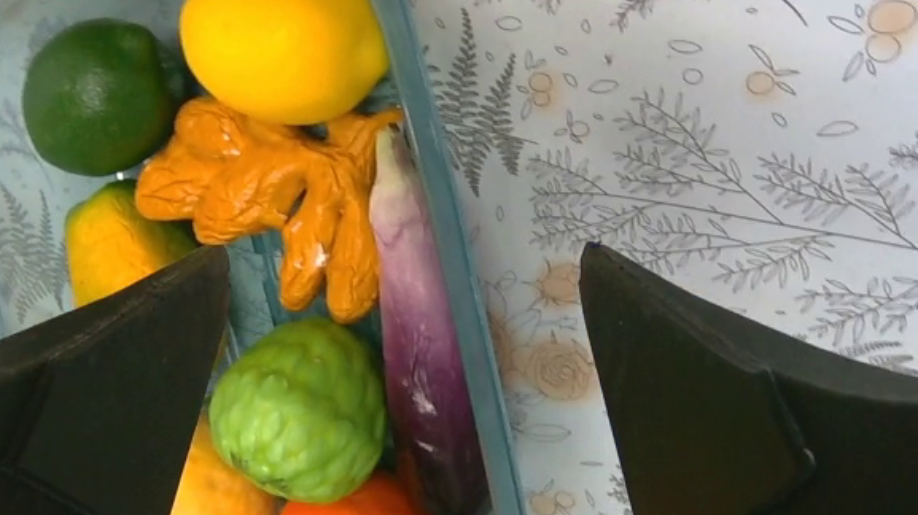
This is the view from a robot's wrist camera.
**Which side of the green fruit near (298, 409), left or right, should a spoon go if it must sit between the green fruit near (298, 409) and the purple eggplant in the picture?**
Right.

**To set a cup at the far right of the pair in the image, next to which object should it go, the purple eggplant or the green fruit near (298, 409)?**
The purple eggplant.

